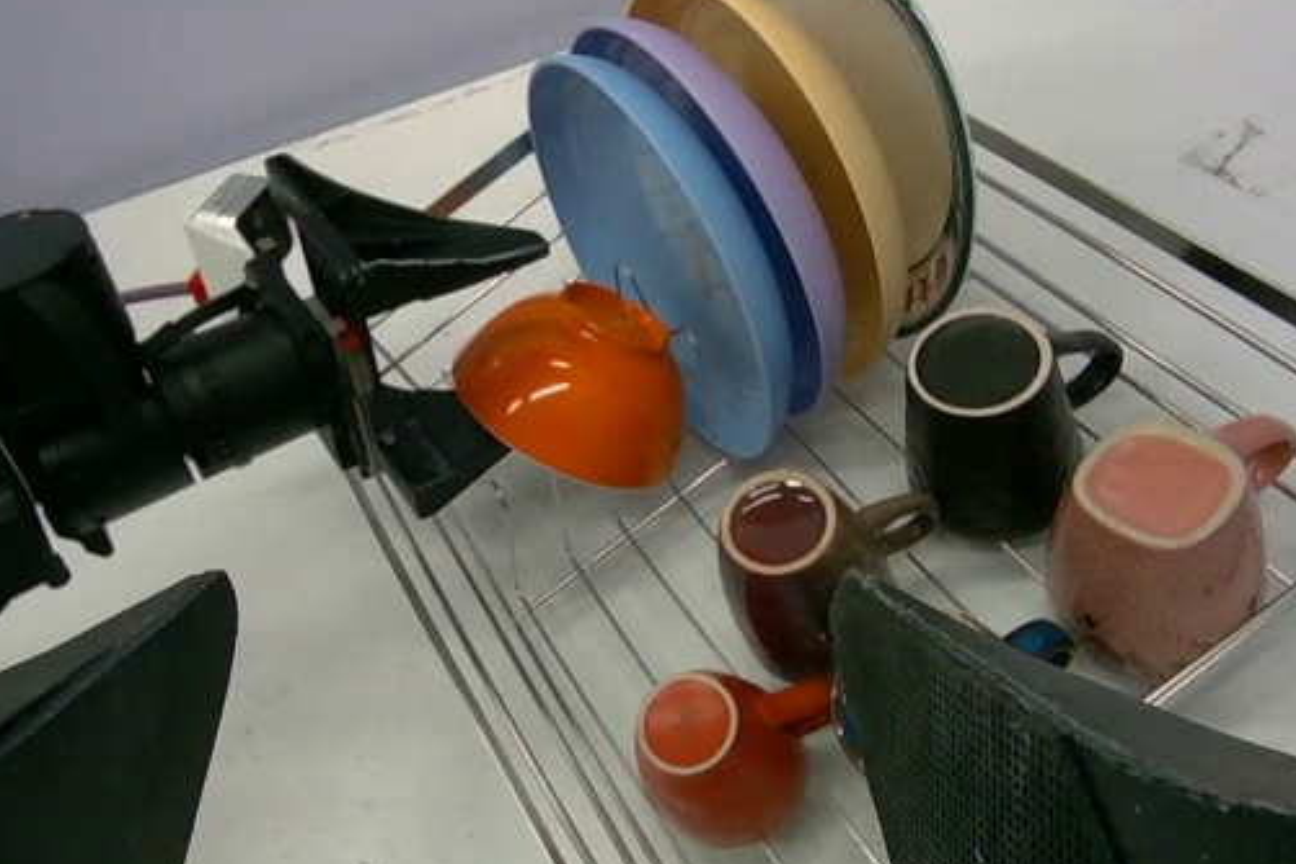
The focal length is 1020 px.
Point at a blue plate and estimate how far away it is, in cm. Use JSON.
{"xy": [655, 223], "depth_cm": 49.1}
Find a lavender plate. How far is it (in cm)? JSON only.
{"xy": [650, 50], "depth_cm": 38.3}
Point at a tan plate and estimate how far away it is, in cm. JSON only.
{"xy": [707, 9], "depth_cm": 40.4}
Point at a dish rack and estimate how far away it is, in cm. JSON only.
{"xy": [562, 593], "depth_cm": 51.7}
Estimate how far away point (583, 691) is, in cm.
48.2
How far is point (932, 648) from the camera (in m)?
0.109
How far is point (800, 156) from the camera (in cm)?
39.4
